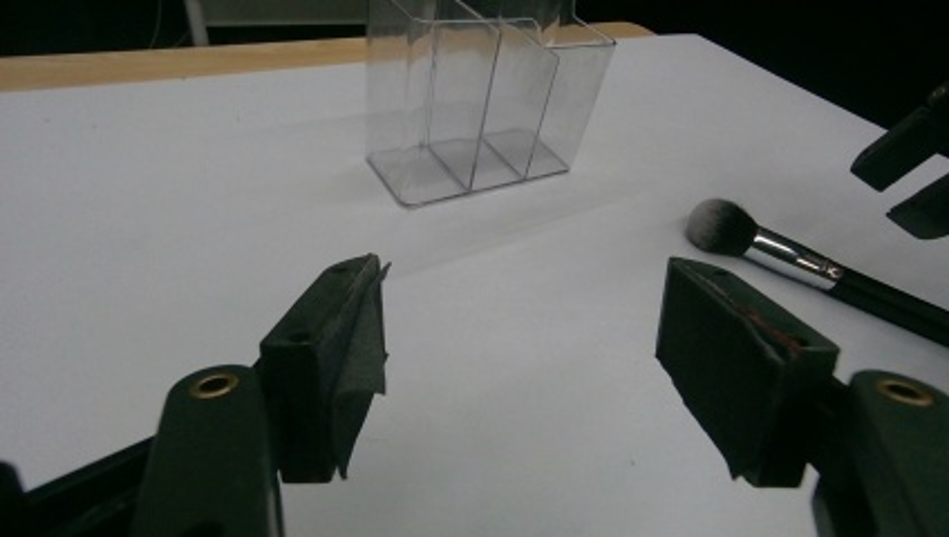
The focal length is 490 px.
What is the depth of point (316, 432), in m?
0.072
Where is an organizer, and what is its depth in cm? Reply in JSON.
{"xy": [486, 68], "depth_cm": 23.3}
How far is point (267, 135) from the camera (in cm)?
30.3
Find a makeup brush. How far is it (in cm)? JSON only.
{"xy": [724, 229], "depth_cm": 28.4}
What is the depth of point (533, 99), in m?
0.265
